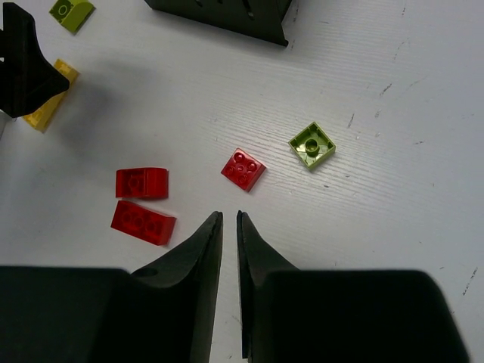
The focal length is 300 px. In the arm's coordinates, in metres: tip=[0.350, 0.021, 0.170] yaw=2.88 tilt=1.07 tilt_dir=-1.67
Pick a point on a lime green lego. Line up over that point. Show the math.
Lime green lego: at (313, 147)
Going straight down, the gripper lands at: (278, 226)
Error right in the image ~ 0.037 m
Error up in the image ~ 0.076 m
Image right, in the arm's axes = (cos(yaw), sin(yaw)) = (cos(2.88), sin(2.88)) = (-0.966, 0.259)
Image up, in the arm's axes = (-sin(yaw), cos(yaw)) = (-0.259, -0.966)
Move = error right * image right + error up * image up = 0.037 * (-0.966, 0.259) + 0.076 * (-0.259, -0.966) = (-0.055, -0.064) m
Goal = tip + move = (0.350, 0.021) + (-0.055, -0.064) = (0.295, -0.043) m
Length of the move = sqrt((-0.055)**2 + (-0.064)**2) = 0.084 m
Lined up to begin with (within 0.02 m)? 0.084 >= 0.02, so no
